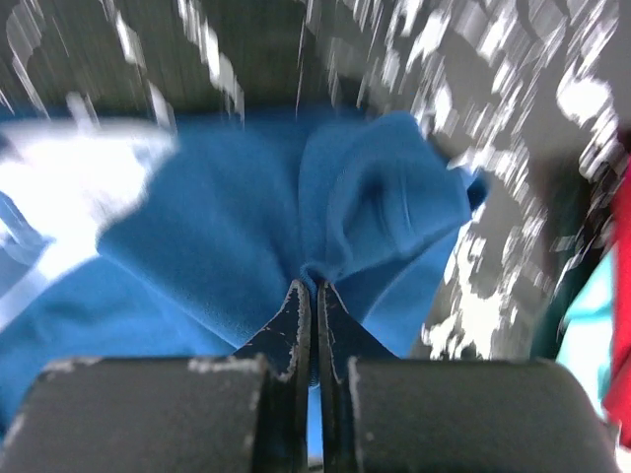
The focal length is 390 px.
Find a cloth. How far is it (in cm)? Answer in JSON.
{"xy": [340, 197], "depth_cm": 16.8}
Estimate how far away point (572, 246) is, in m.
0.265
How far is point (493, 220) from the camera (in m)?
0.250
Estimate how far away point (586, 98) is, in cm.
22.1
